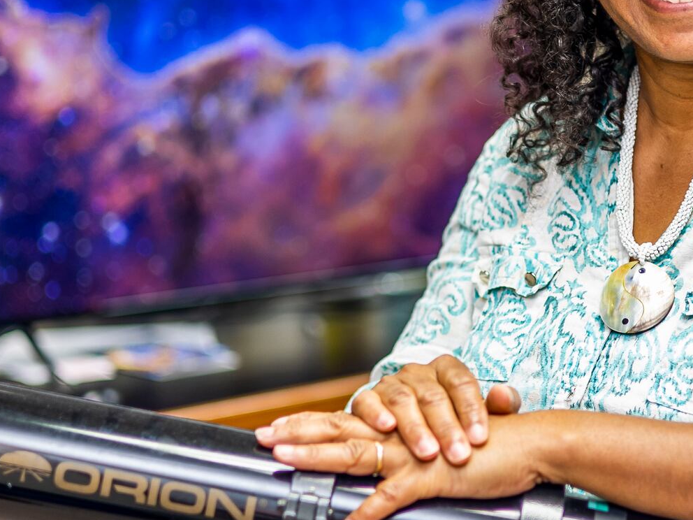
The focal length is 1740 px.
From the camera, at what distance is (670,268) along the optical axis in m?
1.09

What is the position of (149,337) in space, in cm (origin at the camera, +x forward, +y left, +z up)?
(286, 32, -13)

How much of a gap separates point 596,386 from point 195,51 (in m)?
1.79

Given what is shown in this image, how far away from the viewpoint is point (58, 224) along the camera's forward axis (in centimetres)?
267

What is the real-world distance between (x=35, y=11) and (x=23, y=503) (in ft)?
5.88

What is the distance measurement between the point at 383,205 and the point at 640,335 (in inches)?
78.4

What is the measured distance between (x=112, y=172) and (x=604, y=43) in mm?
1612

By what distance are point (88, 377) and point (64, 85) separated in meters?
0.44

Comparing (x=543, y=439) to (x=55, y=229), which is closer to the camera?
(x=543, y=439)

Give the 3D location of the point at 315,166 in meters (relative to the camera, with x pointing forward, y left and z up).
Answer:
(2.96, 0.05, 0.16)

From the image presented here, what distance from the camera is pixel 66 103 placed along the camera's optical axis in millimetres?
2650

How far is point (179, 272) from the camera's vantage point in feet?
9.33

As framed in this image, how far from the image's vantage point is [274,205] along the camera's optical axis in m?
2.93

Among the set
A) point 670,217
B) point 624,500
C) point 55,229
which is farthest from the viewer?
point 55,229

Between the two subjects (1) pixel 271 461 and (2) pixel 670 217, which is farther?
(2) pixel 670 217

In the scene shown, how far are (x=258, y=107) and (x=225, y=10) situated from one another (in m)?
0.17

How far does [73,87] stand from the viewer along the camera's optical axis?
8.71 ft

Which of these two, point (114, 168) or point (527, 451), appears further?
point (114, 168)

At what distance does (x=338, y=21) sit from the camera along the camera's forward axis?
2.94m

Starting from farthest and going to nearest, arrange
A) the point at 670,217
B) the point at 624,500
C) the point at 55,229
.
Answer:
the point at 55,229
the point at 670,217
the point at 624,500

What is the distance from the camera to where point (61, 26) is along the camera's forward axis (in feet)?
8.61

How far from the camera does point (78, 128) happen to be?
2.67 meters

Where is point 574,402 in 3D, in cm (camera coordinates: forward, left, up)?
(109, -14, -9)
